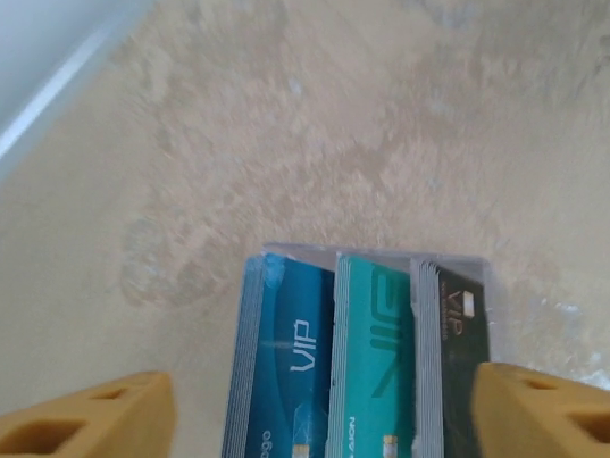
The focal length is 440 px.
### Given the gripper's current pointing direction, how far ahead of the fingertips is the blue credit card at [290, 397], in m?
0.057 metres forward.

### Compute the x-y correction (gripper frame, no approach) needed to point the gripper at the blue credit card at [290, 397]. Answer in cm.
Go 1.2 centimetres to the left and 6.6 centimetres down.

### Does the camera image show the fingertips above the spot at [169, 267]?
No.

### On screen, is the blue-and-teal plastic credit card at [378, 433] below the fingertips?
Yes.

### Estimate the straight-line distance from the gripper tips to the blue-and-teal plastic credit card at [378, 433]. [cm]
Distance is 10.0 centimetres.

